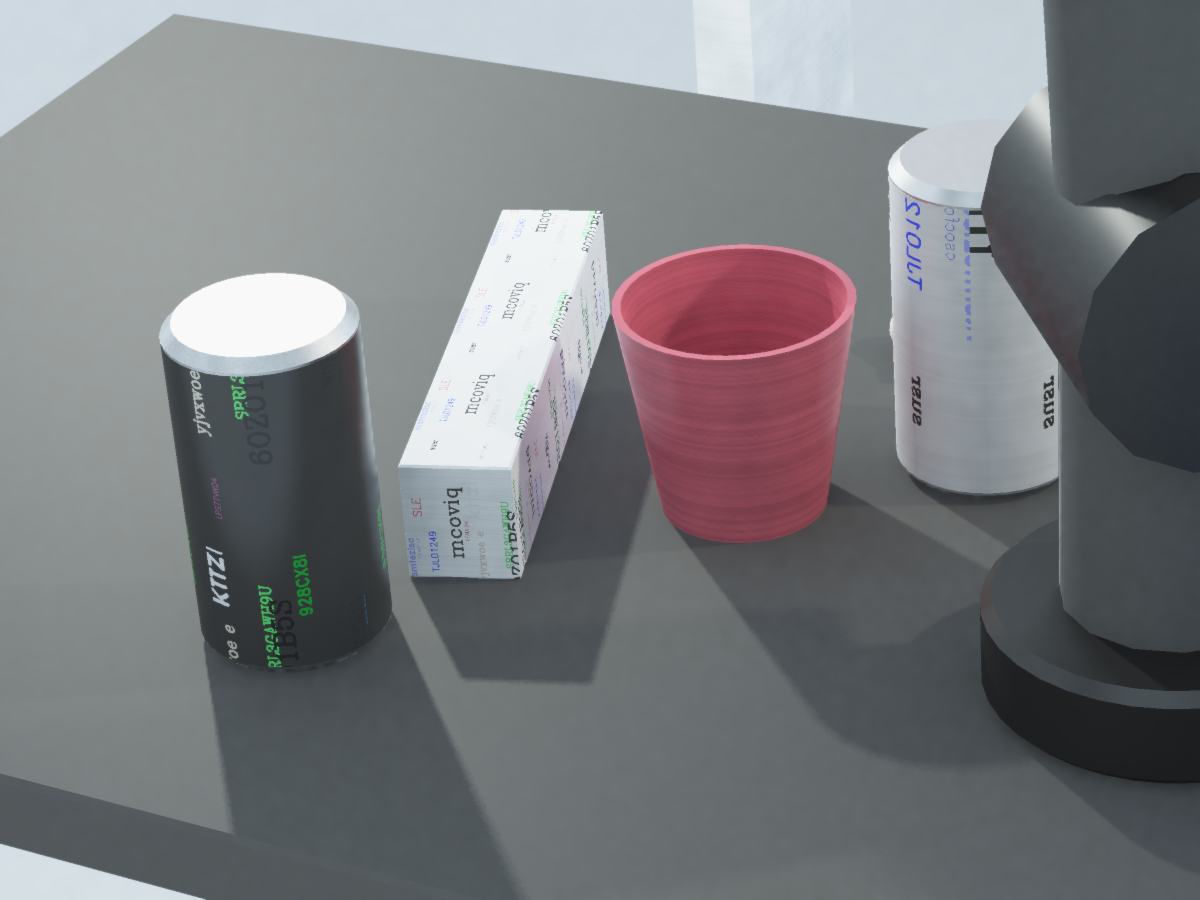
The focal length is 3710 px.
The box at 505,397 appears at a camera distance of 4.3 feet.
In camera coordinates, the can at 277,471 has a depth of 4.0 feet.
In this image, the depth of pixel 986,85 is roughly 12.0 feet.
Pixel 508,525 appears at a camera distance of 4.2 feet.
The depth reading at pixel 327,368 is 3.9 feet.
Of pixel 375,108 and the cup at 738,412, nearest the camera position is the cup at 738,412.
